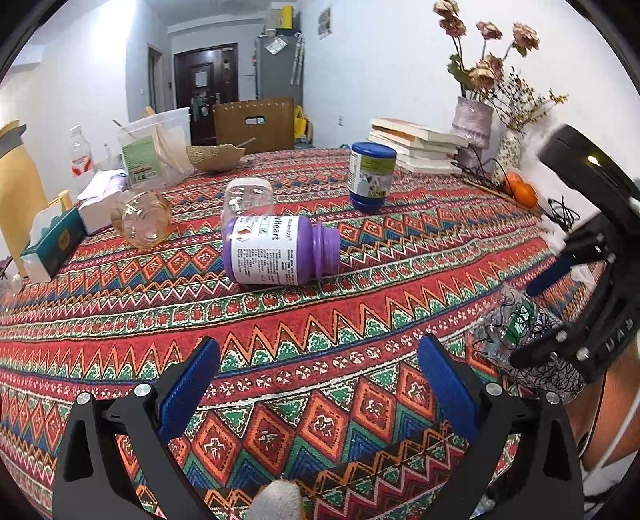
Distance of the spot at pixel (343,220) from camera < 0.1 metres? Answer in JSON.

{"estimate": false}

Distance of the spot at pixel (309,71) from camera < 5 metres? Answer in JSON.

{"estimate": true}

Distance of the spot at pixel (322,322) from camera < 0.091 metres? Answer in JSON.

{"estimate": false}

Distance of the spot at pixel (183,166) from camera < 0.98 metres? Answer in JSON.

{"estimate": true}

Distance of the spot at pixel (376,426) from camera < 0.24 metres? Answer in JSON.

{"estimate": true}

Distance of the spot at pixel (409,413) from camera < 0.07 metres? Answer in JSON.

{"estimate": false}

